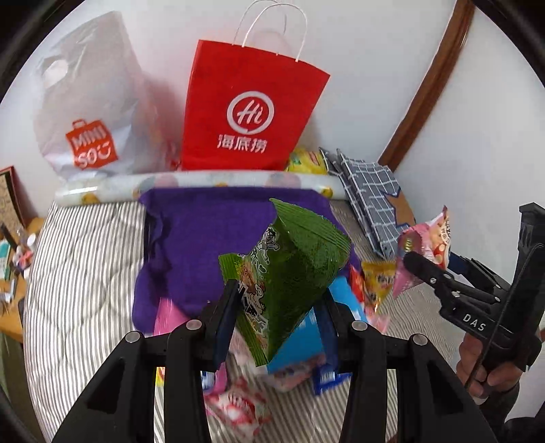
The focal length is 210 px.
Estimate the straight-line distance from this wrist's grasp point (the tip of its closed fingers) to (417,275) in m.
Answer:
0.128

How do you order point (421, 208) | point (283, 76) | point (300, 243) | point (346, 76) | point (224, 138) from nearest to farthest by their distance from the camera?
point (300, 243) < point (283, 76) < point (224, 138) < point (346, 76) < point (421, 208)

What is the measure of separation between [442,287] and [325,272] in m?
0.118

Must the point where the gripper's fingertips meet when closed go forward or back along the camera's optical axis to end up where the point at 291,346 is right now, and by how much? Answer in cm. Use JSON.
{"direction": "forward", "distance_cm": 6.5}

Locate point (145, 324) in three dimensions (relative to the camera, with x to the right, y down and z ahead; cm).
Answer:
(-15.1, 10.7, 19.1)

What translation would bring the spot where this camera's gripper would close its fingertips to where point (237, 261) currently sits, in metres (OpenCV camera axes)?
(-0.026, -0.016, 0.005)

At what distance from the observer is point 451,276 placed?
0.403 feet

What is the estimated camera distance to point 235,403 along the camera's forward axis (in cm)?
15.4

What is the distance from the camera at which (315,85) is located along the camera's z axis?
0.299 m

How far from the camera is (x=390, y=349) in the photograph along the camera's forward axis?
0.062 meters

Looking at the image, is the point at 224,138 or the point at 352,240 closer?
the point at 224,138

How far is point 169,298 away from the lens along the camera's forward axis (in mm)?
229

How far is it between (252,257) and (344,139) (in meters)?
0.623

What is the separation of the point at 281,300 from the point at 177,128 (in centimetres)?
46.0

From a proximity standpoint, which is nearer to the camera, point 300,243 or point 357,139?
point 300,243

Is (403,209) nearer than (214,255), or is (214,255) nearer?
(214,255)

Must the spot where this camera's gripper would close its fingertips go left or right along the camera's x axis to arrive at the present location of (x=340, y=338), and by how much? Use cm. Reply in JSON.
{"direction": "right", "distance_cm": 2.4}

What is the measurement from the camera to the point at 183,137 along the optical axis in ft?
1.056

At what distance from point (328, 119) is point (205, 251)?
482 millimetres

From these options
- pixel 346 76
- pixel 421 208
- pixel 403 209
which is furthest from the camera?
pixel 421 208

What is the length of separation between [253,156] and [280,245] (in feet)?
1.173

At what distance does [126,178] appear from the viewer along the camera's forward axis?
0.278m

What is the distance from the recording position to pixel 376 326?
0.284m

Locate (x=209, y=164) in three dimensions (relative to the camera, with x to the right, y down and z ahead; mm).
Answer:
(-131, -132, 382)

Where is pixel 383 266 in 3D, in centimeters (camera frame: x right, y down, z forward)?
(17.8, 5.8, 31.5)

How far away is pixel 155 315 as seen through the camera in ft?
0.619

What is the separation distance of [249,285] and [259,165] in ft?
1.184
